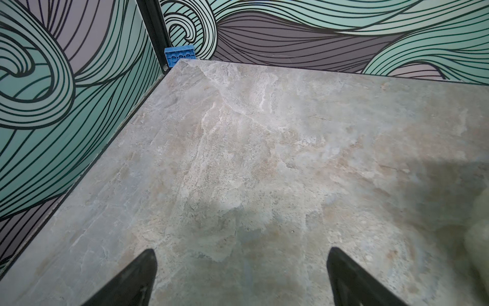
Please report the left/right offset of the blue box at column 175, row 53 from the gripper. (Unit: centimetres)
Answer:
Left 15.3 cm.
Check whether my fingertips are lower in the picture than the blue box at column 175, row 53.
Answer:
Yes.
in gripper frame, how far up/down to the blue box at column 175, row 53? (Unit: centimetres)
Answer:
Up 10.5 cm.
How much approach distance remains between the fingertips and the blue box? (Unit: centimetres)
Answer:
39.1 cm.
